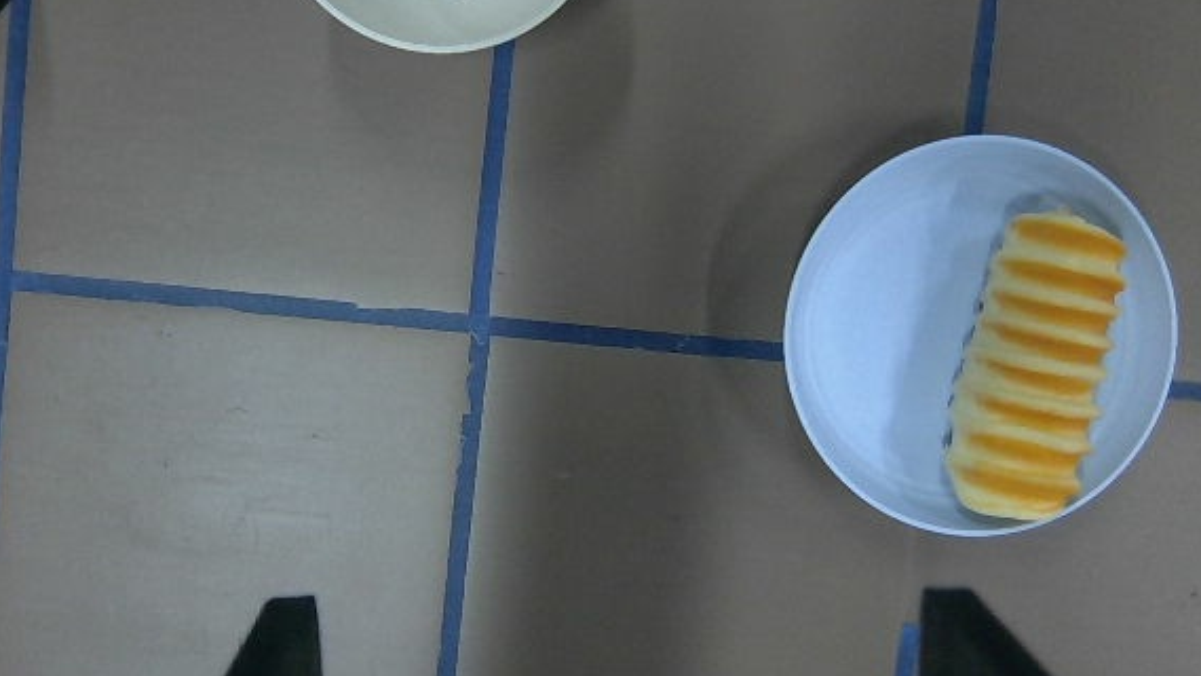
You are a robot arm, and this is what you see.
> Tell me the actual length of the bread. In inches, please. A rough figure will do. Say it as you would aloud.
Six inches.
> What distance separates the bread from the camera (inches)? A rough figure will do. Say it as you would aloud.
Eighteen inches.
